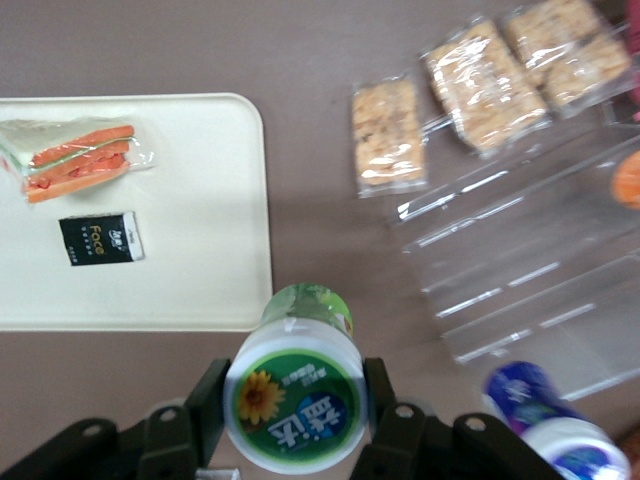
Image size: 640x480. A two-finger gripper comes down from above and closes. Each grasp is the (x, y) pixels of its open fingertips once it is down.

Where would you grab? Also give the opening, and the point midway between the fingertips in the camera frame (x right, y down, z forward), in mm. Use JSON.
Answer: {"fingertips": [[72, 208], [126, 266]], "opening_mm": 86, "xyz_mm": [-255, -3, 434]}

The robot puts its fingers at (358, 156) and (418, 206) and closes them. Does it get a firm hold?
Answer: No

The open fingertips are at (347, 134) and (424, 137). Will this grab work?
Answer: Yes

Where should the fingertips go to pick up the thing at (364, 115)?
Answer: [[342, 140], [429, 131]]

